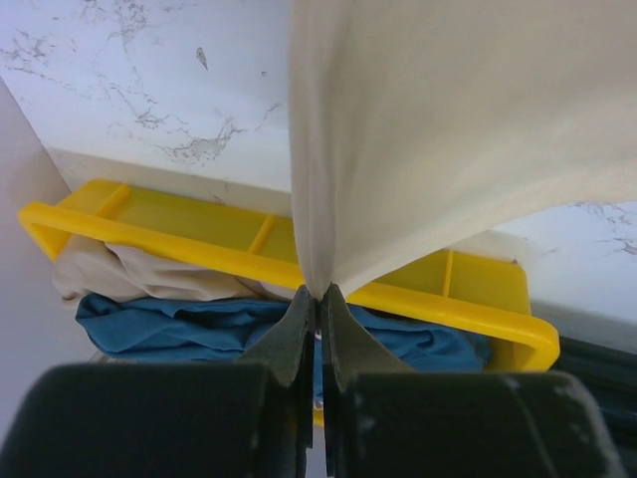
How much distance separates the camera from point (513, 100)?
181 millimetres

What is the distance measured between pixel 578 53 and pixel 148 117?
0.803 feet

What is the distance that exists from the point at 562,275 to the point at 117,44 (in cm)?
30.7

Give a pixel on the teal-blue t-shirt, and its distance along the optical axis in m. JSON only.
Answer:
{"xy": [199, 323], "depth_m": 0.276}

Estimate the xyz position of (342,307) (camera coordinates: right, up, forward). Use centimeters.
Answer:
(0.5, -1.9, 11.3)

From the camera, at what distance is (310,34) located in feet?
0.597

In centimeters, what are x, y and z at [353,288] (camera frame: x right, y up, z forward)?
(1.5, -2.4, 19.4)

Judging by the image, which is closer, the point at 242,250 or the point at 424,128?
the point at 424,128

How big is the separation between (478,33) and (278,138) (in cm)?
12.2

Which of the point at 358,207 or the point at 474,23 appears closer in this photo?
the point at 474,23

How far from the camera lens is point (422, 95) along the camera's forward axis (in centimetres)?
18.9

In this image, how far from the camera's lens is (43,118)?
29.4 cm

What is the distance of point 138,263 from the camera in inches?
10.00

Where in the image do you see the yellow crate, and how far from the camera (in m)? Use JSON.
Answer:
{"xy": [418, 299], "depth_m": 0.217}

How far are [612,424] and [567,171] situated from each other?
0.642 ft

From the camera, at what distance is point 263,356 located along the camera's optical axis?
0.259 ft

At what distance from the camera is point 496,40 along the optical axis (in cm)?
16.9

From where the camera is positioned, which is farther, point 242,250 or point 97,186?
point 97,186

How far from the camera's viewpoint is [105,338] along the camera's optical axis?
0.949 ft
